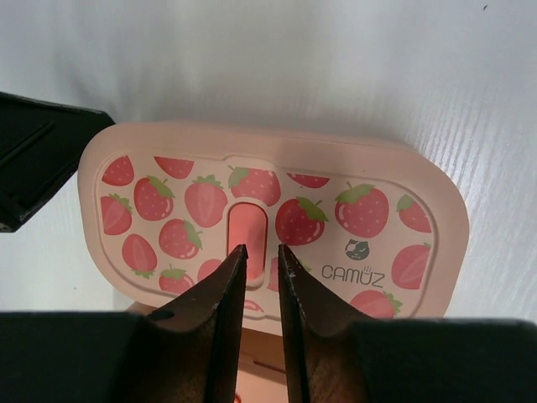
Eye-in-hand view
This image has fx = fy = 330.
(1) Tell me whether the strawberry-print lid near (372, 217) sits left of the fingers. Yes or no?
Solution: no
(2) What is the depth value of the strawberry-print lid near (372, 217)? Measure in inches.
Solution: roughly 5.5 in
